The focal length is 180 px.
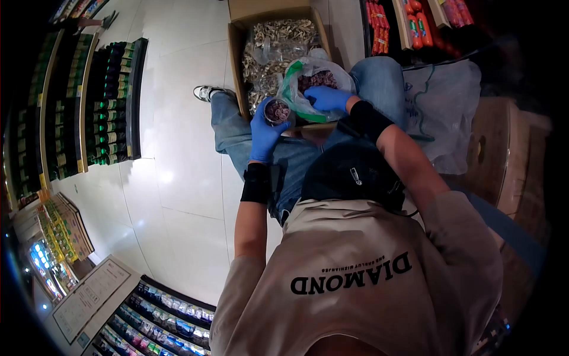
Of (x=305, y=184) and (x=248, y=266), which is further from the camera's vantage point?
(x=305, y=184)

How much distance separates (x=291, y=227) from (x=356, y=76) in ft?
1.606

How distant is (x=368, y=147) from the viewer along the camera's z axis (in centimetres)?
40.1

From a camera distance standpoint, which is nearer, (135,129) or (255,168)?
(255,168)

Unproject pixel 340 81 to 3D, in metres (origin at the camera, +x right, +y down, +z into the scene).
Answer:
(0.180, -0.285, 0.462)

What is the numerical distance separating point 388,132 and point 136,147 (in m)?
1.606

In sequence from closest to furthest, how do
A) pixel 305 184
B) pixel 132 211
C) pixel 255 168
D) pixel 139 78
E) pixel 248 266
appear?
1. pixel 248 266
2. pixel 305 184
3. pixel 255 168
4. pixel 139 78
5. pixel 132 211

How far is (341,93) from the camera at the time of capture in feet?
1.488

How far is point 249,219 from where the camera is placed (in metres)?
0.431

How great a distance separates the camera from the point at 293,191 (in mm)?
477

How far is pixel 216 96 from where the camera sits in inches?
32.74

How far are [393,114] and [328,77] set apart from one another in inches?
10.15

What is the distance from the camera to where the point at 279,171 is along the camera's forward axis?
46.9cm

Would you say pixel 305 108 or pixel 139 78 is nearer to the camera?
pixel 305 108

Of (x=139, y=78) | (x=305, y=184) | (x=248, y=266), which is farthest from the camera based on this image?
(x=139, y=78)

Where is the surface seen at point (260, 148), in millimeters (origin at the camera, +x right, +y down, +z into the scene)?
(-50, -79, 483)

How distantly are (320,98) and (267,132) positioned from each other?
181 millimetres

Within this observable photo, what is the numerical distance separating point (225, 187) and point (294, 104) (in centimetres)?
81.5

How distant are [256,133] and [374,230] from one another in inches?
14.93

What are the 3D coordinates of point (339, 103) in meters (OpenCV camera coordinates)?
(0.164, -0.203, 0.450)

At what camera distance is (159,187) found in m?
1.255

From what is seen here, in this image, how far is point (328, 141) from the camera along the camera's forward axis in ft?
1.547

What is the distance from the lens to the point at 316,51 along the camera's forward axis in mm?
544
